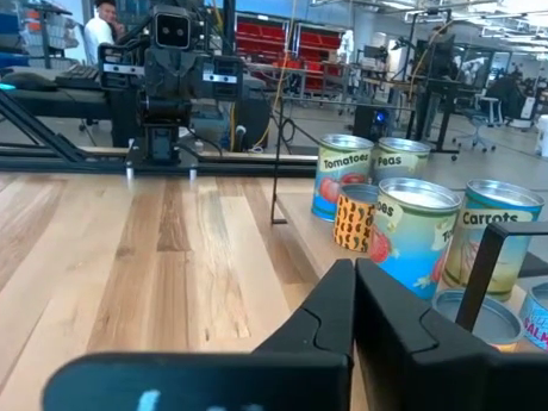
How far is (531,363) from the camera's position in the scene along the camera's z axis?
1.28 inches

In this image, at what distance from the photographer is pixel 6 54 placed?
4.204m

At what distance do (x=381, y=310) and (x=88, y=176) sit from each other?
0.709 metres

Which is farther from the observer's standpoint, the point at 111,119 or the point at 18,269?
the point at 111,119

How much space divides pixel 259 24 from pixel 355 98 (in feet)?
4.544

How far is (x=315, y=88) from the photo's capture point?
4647 mm

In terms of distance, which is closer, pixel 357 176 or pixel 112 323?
pixel 112 323

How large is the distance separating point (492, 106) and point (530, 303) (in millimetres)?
4935

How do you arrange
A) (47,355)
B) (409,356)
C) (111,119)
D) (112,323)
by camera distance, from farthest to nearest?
(111,119) → (112,323) → (47,355) → (409,356)

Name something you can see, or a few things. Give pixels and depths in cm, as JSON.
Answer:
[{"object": "small can", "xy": [354, 217], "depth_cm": 41.2}, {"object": "tomato can", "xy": [344, 173], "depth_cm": 46.8}]

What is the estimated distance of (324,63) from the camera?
4511mm

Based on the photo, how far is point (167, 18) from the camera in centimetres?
52.7

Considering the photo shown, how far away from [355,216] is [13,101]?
596 millimetres

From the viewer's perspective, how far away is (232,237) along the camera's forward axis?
1.740 feet

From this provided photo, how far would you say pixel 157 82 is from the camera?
528mm

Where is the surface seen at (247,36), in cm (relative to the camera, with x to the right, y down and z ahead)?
(-29.3, -192.2, 446.1)

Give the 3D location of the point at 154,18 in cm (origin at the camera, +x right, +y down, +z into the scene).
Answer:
(-15.5, -24.4, 52.5)

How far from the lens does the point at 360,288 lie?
0.282ft
